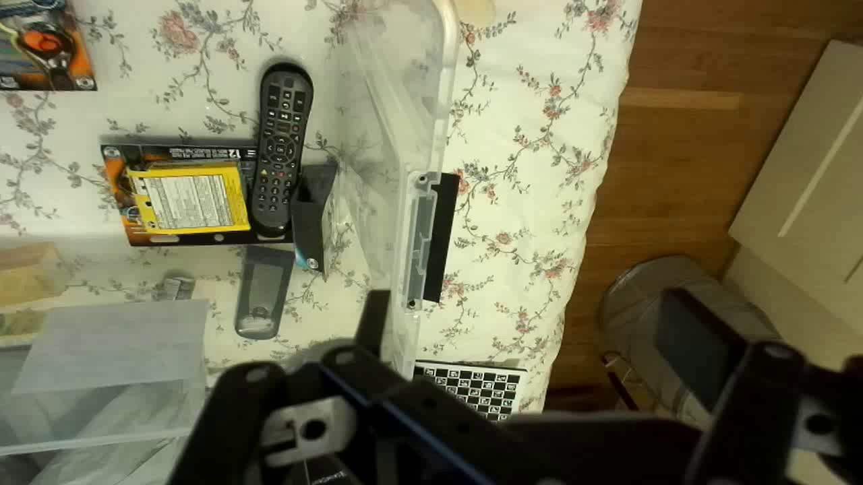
<question>Would a person carrying the tan box at 34,271 over to the black remote have to move it toward the right or the left side of the photo?
[A] right [B] left</question>
<answer>[A]</answer>
<question>If the tan box at 34,271 is your reference, is the black remote up or down in this image?
[A] up [B] down</question>
<answer>[A]</answer>
<question>Can you confirm whether the black remote is narrower than 20 mm?
[A] Yes [B] No</question>
<answer>[B]</answer>
